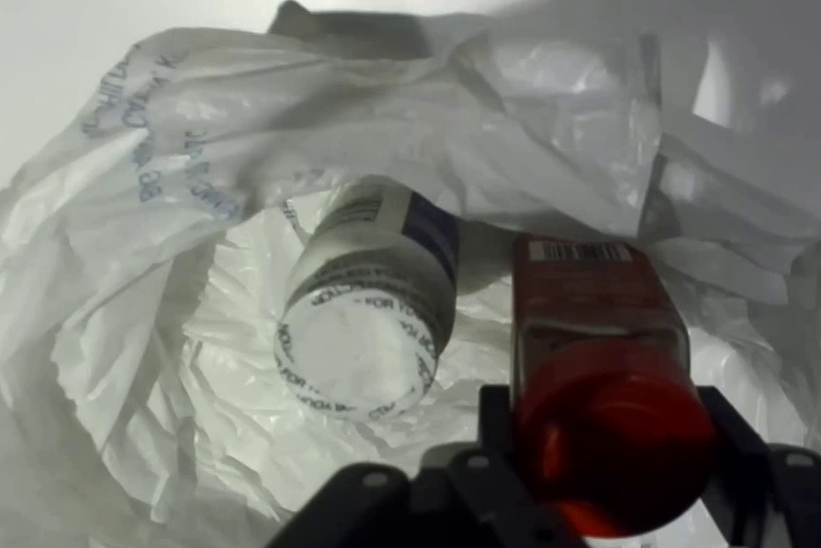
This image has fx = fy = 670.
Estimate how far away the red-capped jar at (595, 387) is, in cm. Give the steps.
Actual span ≈ 4.0 cm
Edges: (511, 387), (693, 387)
Span in the image = 693 - 511 = 182 px
Depth = focal length · actual span / span in the image = 670 · 4.0 / 182 = 14.7 cm
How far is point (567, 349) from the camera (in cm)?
15.5
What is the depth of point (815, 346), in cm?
19.6
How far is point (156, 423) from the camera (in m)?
0.270
